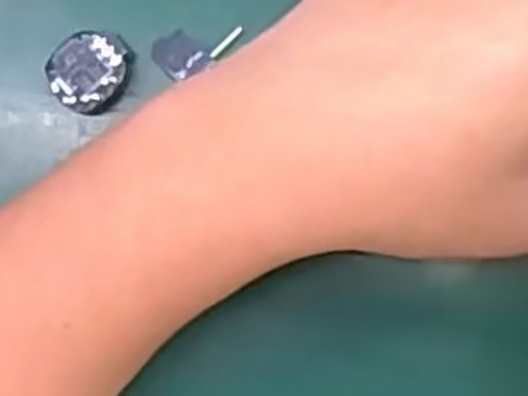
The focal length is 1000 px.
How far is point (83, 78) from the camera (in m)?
0.34
